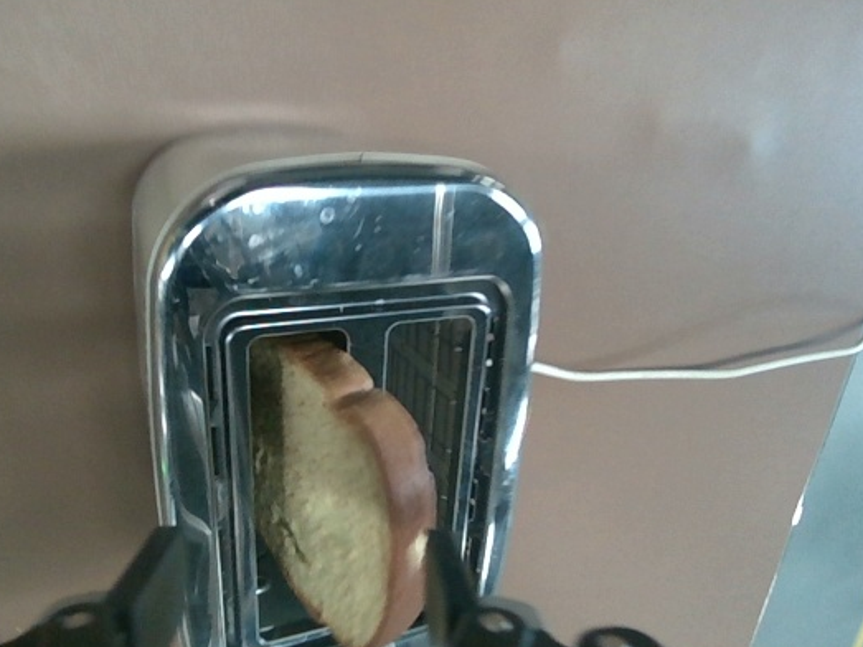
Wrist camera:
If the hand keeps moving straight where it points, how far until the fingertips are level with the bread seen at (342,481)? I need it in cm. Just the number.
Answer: 4.8
